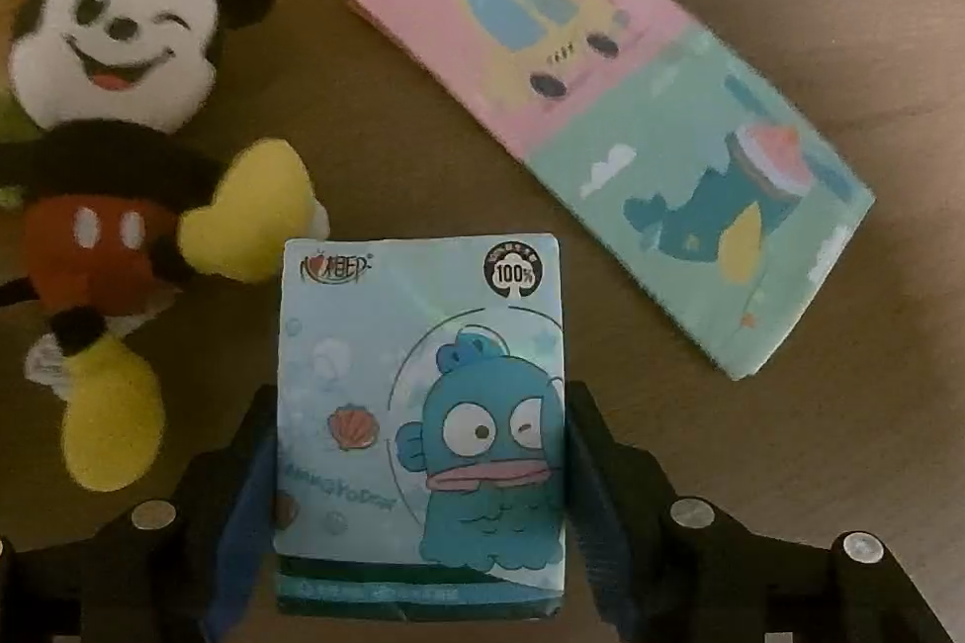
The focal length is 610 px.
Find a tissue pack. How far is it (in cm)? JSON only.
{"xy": [419, 500], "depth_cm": 9.5}
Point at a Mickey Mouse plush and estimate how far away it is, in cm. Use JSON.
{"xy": [123, 22], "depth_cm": 13.3}
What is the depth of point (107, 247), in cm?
12.8
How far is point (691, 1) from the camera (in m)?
0.188
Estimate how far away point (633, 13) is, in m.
0.176
